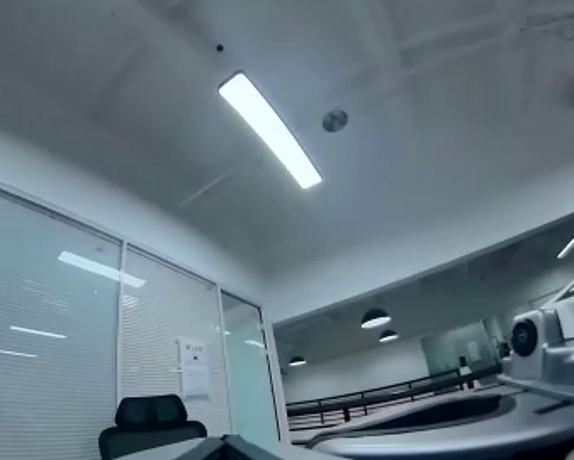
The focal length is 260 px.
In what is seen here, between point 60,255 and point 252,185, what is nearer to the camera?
point 60,255

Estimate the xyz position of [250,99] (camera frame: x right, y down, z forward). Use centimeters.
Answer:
(-19.6, -83.7, 163.4)

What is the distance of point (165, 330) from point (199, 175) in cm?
182.7

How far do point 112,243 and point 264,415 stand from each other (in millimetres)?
2199

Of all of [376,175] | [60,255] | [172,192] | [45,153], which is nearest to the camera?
[60,255]

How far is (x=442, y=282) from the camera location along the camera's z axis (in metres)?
5.653

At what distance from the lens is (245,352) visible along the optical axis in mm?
2412

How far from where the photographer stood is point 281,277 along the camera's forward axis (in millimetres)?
3418

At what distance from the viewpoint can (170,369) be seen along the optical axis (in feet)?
4.690

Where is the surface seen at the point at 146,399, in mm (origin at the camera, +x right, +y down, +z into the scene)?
(-650, 801, 913)

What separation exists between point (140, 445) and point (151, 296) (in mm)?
1078

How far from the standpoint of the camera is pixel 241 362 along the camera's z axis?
7.439ft

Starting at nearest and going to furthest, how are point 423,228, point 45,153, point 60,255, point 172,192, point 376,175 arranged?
1. point 60,255
2. point 45,153
3. point 172,192
4. point 423,228
5. point 376,175

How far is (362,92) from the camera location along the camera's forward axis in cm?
265.1

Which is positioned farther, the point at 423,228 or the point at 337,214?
the point at 337,214

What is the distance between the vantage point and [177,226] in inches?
90.77

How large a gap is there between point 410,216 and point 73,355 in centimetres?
351.9

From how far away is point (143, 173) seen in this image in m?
2.233

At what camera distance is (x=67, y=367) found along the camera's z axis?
836 millimetres

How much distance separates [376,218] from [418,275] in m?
0.906

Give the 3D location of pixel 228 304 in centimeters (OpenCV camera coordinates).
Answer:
(-59.0, 76.2, 252.3)

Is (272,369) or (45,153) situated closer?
(45,153)

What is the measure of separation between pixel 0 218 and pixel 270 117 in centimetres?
176.0
